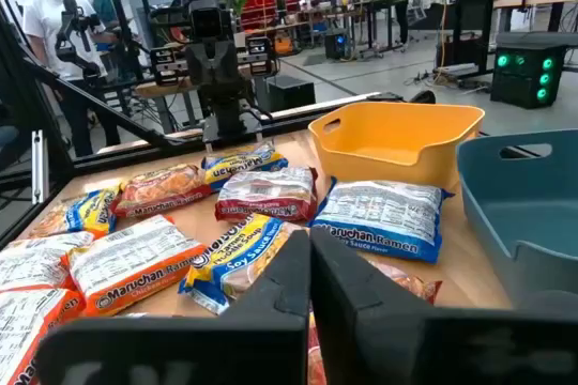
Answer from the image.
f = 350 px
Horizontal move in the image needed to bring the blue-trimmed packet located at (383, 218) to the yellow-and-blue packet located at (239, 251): left.
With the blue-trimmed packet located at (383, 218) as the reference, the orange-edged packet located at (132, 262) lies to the left in the picture.
